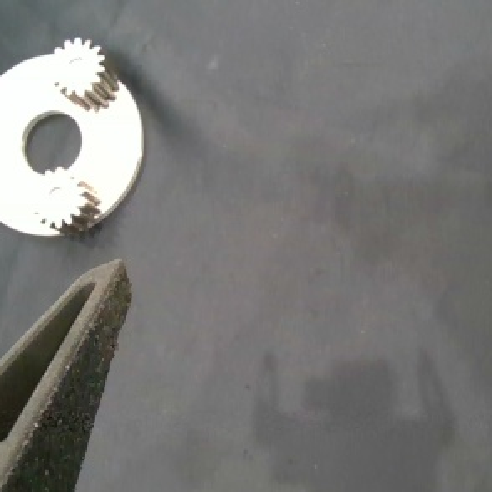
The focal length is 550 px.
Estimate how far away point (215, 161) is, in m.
0.40
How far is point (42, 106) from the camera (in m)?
0.40
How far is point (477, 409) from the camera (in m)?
0.36
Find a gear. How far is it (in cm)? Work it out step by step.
Position in the image: (86, 81)
Edge pixels: (60, 88), (104, 64)
Span in the image = sqrt((104 - 60)^2 + (88 - 64)^2) = 50 px
Physical span ≈ 3.6 cm
Distance from the camera = focal length * physical span / span in the image = 550 * 3.6 / 50 = 39.6 cm
